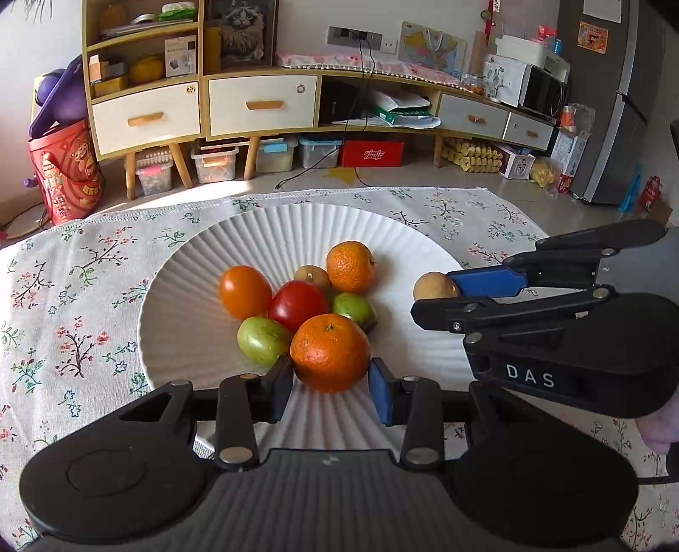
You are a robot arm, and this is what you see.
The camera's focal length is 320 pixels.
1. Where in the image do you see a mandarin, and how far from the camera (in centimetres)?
(330, 352), 13.9 centimeters
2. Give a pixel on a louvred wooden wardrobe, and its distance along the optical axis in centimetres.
This photo doesn't show any louvred wooden wardrobe.
